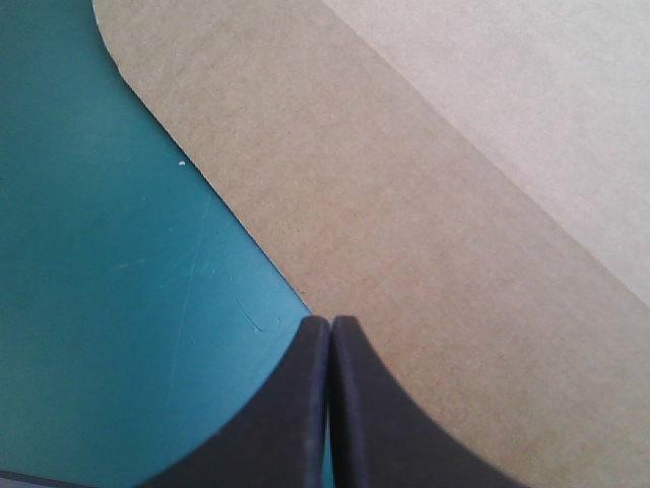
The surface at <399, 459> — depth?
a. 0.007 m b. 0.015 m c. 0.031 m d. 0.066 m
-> d.
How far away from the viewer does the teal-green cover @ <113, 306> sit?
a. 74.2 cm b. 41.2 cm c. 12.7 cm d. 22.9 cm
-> d.
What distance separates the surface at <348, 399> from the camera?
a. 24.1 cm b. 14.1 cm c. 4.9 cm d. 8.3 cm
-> d.
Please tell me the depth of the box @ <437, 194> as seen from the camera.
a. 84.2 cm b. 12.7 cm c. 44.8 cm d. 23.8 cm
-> d.
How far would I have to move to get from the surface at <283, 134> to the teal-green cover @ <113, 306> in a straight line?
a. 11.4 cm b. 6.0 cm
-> a.
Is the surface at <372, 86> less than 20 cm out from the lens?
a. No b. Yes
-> a.
